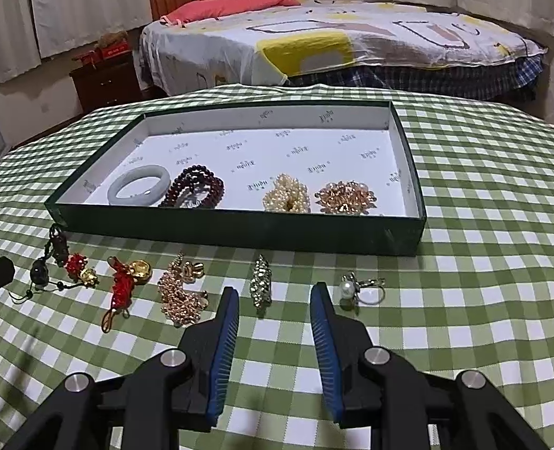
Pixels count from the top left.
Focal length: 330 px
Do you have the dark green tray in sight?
Yep
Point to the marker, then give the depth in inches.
I can't tell, because I don't see any marker.
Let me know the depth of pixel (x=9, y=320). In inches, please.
Pixel (x=9, y=320) sits about 7.6 inches away.
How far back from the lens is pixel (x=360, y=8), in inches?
Somewhere near 53.4 inches.
